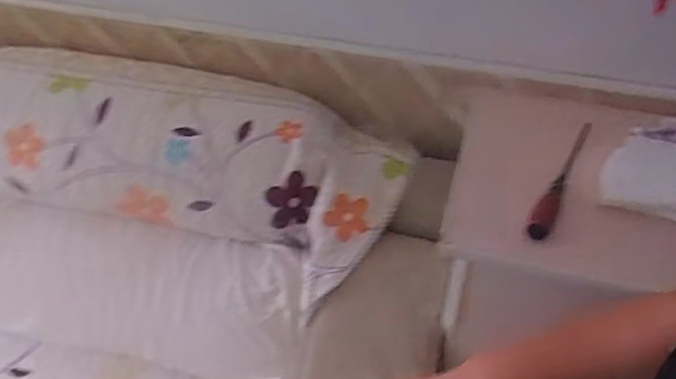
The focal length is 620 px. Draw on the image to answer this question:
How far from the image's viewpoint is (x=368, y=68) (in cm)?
100.2

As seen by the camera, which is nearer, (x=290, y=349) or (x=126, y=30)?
(x=290, y=349)

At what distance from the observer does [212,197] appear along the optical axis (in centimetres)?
96.3

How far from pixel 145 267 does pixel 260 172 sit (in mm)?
249

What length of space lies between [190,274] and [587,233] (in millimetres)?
608

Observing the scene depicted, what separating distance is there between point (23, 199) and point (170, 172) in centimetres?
29.3

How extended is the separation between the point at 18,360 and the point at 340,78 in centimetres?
77.4

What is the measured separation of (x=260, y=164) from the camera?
960mm

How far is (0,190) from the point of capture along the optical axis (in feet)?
3.485

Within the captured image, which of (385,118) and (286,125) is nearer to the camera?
(286,125)

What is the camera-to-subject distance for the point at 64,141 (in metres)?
0.979

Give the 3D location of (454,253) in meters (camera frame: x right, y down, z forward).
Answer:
(0.145, 0.080, 0.766)

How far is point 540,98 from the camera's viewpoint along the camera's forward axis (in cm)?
94.2

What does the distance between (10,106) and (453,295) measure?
77.2 cm

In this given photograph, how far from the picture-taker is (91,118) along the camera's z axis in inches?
39.69

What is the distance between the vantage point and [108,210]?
3.355ft

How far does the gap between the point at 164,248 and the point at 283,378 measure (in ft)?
0.952

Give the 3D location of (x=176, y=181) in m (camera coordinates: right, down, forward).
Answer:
(-0.252, -0.012, 0.964)

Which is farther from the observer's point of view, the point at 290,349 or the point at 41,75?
the point at 41,75

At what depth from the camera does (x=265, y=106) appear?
1.012m

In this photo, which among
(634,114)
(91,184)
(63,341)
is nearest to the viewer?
(634,114)

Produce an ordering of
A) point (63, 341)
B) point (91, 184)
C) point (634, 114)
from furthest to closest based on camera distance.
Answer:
point (63, 341)
point (91, 184)
point (634, 114)

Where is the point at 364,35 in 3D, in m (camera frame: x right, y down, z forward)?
(0.045, -0.259, 1.038)
